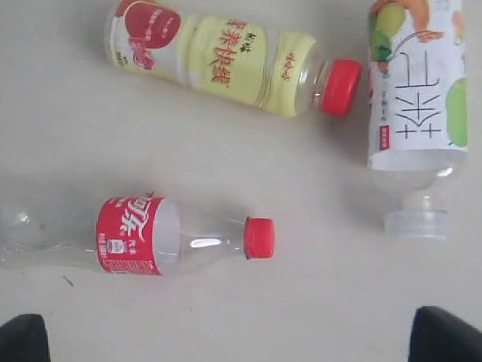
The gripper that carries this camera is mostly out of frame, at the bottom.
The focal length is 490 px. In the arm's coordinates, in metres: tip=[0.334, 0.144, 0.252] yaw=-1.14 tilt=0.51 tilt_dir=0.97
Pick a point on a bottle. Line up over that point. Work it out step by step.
Bottle: pixel (277, 71)
Going straight down, the gripper lands at: (312, 280)
Offset right in the image ≈ -0.022 m
Offset up in the image ≈ 0.150 m
Image right, in the arm's axes = (cos(yaw), sin(yaw)) = (cos(-1.14), sin(-1.14)) = (0.418, -0.909)
Image up, in the arm's axes = (-sin(yaw), cos(yaw)) = (0.909, 0.418)
Move = offset right × image right + offset up × image up = -0.022 × (0.418, -0.909) + 0.150 × (0.909, 0.418) = (0.127, 0.083) m
Goal = tip + move = (0.334, 0.144) + (0.127, 0.083) = (0.461, 0.227) m
Distance to move = √(0.127² + 0.083²) = 0.152 m
Lined up before moving (within 0.02 m)? 0.152 ≥ 0.02, so no
